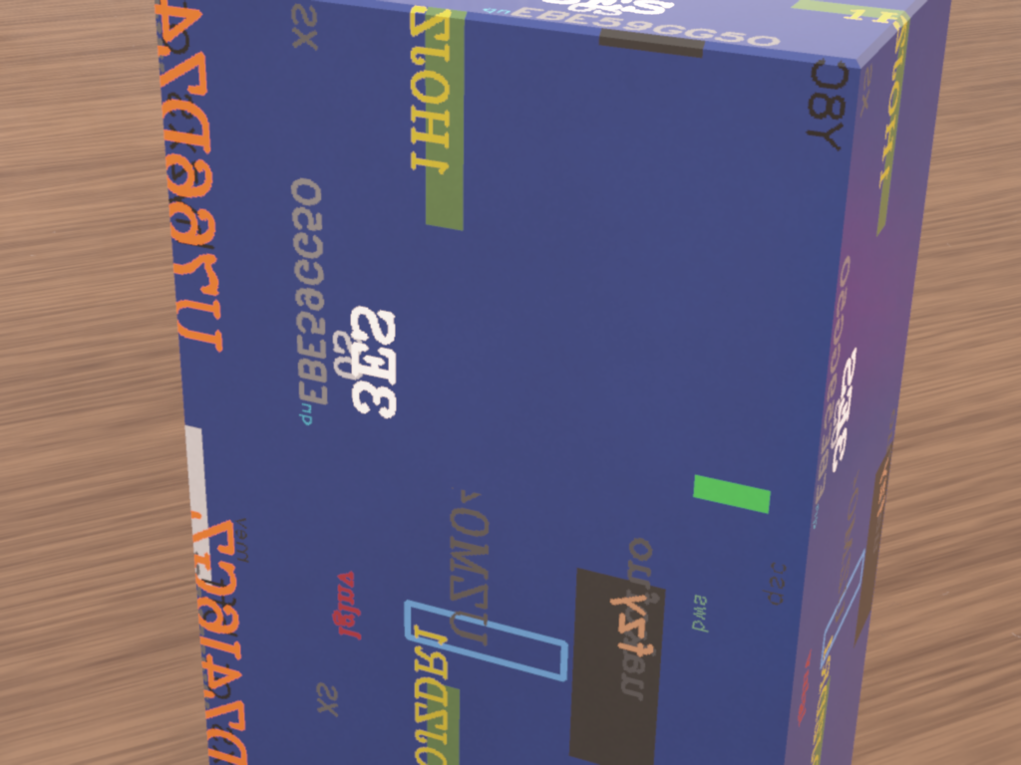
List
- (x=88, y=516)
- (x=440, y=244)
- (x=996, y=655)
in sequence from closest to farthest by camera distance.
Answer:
(x=440, y=244)
(x=996, y=655)
(x=88, y=516)

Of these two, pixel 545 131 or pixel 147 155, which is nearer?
pixel 545 131

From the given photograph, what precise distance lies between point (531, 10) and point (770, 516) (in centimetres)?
7.0

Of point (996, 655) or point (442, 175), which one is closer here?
point (442, 175)

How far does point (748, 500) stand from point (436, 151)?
0.059 meters

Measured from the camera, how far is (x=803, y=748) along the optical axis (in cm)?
24.3

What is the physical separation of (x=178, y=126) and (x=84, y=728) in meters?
0.161

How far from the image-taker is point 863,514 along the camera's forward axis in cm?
25.4

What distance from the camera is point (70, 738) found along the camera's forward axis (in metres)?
0.340

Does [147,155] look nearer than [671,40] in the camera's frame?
No

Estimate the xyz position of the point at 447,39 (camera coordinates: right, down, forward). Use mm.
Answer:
(-8, -42, 208)

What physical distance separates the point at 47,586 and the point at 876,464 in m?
0.213

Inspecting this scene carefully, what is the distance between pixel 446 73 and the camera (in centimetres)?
21.0

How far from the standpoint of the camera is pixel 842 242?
198mm

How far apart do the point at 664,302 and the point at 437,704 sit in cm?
7.7

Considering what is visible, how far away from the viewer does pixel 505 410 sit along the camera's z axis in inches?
8.89

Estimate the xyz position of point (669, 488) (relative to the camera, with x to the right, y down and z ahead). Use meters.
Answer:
(0.021, 0.014, 0.220)

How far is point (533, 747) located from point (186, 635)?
0.147m

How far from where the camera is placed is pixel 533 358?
0.724 feet

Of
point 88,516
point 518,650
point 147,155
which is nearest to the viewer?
point 518,650

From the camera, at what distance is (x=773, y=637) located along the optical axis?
223mm

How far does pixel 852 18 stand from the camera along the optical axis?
8.13 inches

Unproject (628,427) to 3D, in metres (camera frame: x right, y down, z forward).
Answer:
(0.015, 0.006, 0.219)
